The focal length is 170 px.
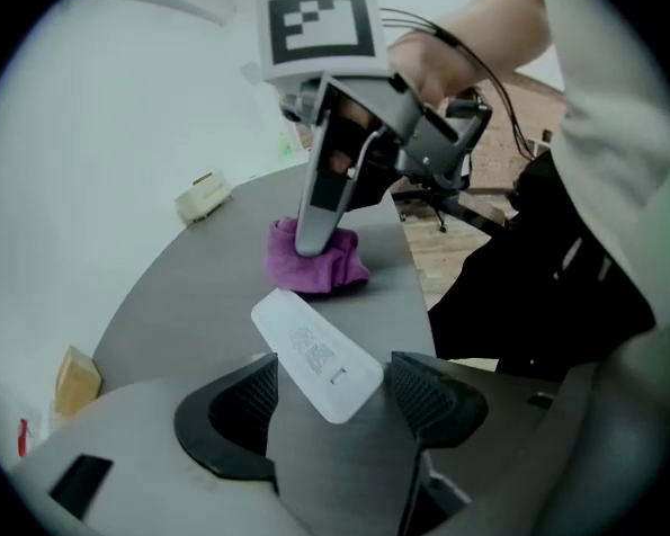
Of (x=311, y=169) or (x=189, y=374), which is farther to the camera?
(x=189, y=374)

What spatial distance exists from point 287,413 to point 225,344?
0.335 feet

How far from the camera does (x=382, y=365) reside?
11.4cm

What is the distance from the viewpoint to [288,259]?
14.7cm

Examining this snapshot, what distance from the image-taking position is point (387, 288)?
16.1cm

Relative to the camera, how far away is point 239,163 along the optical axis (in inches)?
36.03

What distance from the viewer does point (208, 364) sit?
0.458 feet

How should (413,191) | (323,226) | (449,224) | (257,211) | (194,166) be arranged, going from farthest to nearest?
(413,191)
(449,224)
(194,166)
(257,211)
(323,226)

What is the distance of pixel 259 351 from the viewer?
0.141 meters

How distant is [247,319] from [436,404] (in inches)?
7.29

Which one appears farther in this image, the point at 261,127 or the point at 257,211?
the point at 261,127

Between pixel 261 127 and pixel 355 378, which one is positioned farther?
pixel 261 127

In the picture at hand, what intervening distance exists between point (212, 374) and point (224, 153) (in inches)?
45.45

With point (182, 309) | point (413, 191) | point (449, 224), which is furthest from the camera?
point (413, 191)

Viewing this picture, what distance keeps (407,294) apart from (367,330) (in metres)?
0.052

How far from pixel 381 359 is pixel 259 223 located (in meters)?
0.354

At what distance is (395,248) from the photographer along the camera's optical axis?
19.9cm

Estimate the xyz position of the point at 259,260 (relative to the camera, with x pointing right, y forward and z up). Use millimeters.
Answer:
(-115, 247, 12)

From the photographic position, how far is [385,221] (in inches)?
9.61

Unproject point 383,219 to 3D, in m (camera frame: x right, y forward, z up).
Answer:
(0.074, 0.250, 0.076)

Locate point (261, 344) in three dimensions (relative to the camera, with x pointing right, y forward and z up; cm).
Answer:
(-7.1, 14.7, -7.3)

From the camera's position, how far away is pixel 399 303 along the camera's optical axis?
0.484ft

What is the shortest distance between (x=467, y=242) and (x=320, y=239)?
156.8cm
